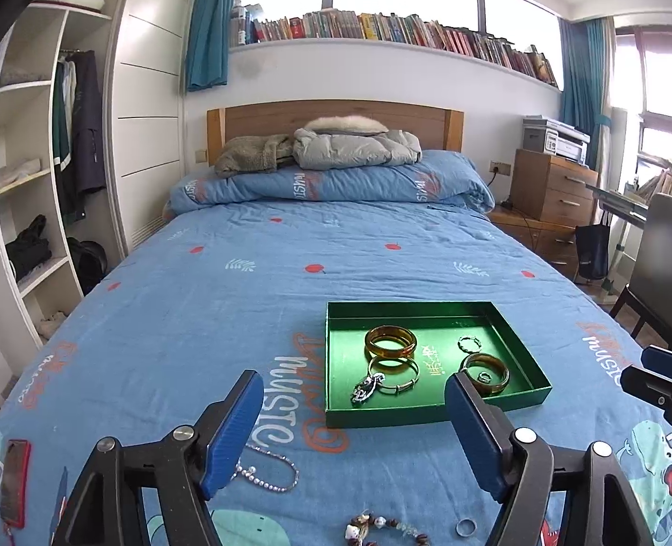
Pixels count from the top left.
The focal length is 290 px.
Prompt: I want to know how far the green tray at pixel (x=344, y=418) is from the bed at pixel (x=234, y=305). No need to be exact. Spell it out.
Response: Thirty-three centimetres

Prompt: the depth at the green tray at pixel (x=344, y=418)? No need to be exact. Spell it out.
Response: Twenty-nine centimetres

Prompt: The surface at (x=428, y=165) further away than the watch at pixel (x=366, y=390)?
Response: Yes

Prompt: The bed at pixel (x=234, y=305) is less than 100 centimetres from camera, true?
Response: Yes

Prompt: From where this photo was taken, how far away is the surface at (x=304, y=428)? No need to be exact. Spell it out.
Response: Twenty-nine centimetres

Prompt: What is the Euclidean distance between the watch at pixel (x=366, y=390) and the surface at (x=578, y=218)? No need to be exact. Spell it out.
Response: One hundred ninety-five centimetres

